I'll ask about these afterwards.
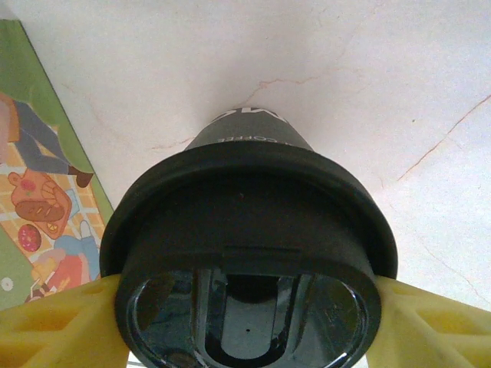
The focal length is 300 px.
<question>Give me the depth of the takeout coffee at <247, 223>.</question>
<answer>65mm.</answer>
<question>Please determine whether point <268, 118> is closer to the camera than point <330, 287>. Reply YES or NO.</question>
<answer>NO.</answer>
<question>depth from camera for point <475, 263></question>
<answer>210mm.</answer>
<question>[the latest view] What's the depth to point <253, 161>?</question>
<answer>71mm.</answer>
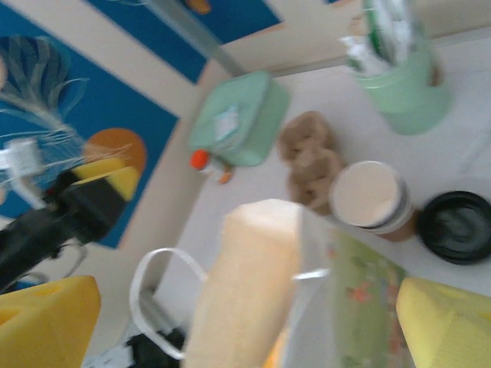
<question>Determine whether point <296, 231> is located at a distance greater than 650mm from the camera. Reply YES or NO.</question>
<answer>NO.</answer>
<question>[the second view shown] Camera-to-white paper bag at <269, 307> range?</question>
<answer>302mm.</answer>
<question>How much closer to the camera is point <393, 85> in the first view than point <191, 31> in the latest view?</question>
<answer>689mm.</answer>
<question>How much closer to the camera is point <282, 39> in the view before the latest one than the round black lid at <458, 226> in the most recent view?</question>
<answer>225mm.</answer>
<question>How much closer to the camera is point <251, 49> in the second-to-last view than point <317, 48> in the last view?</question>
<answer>584mm.</answer>
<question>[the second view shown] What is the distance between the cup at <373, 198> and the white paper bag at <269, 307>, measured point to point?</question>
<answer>187mm.</answer>
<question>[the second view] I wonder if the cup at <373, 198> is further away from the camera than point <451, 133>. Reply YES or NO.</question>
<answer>NO.</answer>
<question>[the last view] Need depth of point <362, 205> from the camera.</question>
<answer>380mm.</answer>
